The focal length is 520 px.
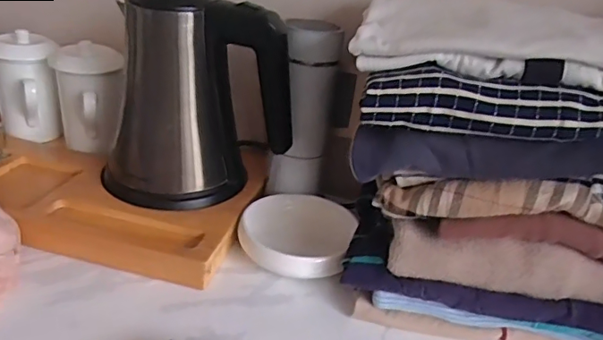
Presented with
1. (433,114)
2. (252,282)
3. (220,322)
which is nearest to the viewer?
(433,114)

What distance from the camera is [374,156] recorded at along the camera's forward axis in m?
0.401

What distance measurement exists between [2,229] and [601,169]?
461 mm

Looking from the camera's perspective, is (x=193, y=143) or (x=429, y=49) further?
(x=193, y=143)

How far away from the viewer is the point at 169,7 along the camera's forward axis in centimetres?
47.1

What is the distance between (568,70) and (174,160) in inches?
14.38

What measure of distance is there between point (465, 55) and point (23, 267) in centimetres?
39.7

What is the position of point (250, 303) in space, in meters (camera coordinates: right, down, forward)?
(-0.043, 0.115, 0.448)

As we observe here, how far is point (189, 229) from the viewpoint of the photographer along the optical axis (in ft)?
1.629

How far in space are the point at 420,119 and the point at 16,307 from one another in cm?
34.1

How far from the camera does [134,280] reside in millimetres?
454

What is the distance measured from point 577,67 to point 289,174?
29.5cm

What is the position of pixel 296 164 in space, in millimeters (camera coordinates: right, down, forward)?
(-5, -6, 555)

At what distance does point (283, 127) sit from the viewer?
0.508m

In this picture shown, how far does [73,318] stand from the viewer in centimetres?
40.7

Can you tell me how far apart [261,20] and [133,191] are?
0.698 feet

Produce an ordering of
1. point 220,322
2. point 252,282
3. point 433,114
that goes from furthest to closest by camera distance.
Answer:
point 252,282
point 220,322
point 433,114

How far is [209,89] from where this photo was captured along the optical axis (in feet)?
1.653

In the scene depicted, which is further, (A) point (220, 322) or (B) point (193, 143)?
(B) point (193, 143)

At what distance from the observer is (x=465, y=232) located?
0.395m

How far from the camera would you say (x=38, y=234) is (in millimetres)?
477

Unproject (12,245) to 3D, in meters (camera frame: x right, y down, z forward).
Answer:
(-0.241, 0.063, 0.433)

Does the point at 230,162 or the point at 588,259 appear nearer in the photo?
the point at 588,259
